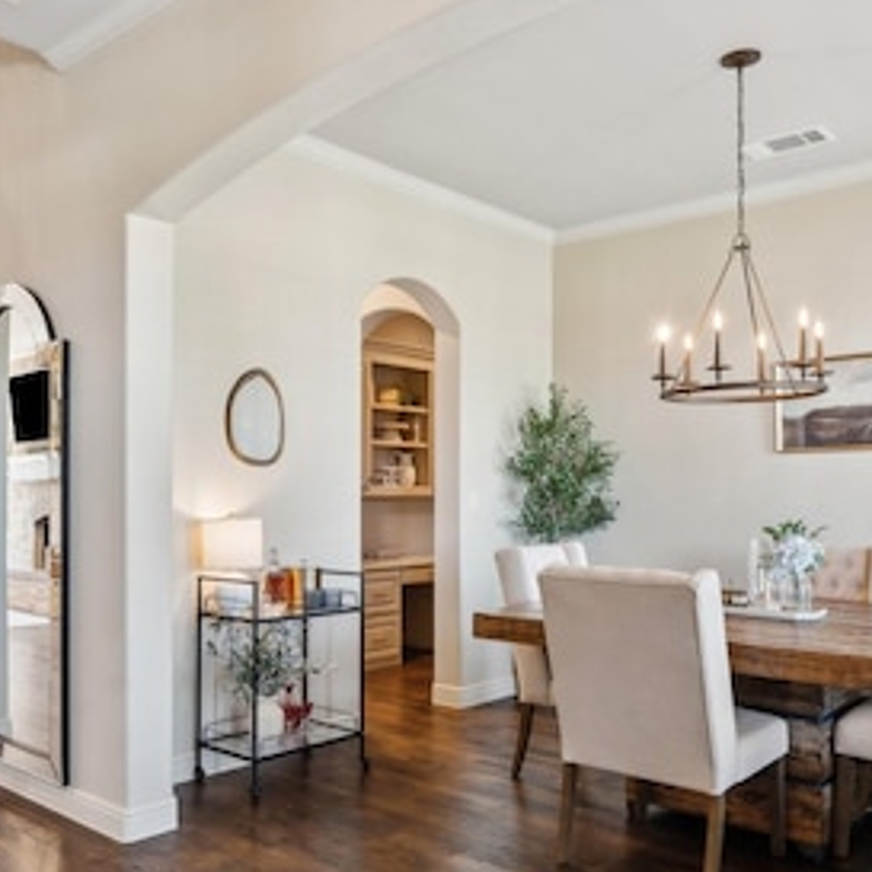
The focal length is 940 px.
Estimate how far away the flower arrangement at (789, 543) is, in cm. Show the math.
Endpoints: (762, 548), (824, 548)
Physical size ≈ 24.1 cm
Apparent size = 824 - 762 = 62 px
Distance from the camera = focal length × physical size / apparent size = 940 × 24.1 / 62 = 365.4 cm
